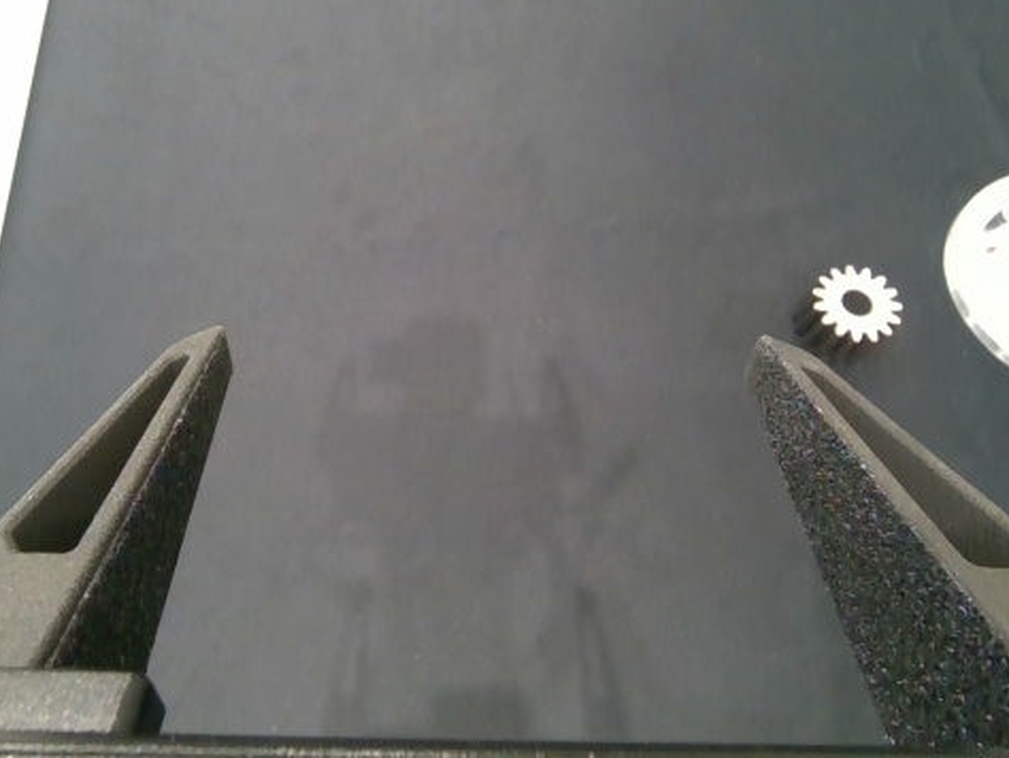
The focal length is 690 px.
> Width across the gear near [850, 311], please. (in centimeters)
It's about 5 cm across.
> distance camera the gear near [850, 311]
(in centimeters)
The camera is 35 cm from the gear near [850, 311].
